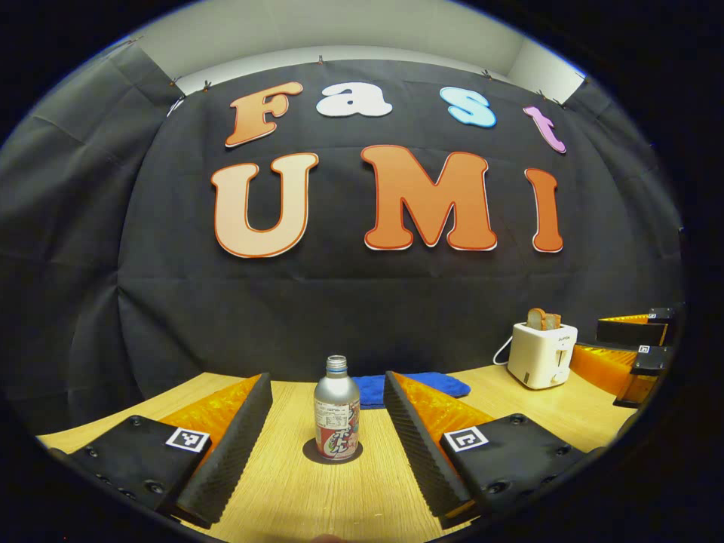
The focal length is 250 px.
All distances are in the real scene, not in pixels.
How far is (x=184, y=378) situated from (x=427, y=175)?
2.769 ft

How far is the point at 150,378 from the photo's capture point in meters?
0.412

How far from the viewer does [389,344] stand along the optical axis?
0.503 metres

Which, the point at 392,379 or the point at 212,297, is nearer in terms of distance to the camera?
the point at 392,379

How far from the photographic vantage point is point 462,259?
50.3 cm

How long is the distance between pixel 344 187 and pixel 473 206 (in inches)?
11.69

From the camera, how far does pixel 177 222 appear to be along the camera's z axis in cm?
46.0

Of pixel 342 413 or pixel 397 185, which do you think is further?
pixel 397 185

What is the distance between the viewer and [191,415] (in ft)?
0.225

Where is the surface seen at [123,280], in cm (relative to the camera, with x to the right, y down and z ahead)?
(-63.1, 2.4, 40.7)

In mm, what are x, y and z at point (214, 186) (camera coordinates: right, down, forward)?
(-353, -244, 478)

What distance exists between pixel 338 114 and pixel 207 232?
481 millimetres

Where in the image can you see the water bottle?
[337,408]

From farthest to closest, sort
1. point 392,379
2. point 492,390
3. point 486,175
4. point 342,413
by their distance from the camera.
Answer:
1. point 486,175
2. point 492,390
3. point 342,413
4. point 392,379

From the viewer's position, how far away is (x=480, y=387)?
0.426 m

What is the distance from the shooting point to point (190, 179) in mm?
476

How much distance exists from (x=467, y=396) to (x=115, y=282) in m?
0.902

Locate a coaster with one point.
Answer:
(331, 461)

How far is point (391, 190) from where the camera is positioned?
484mm
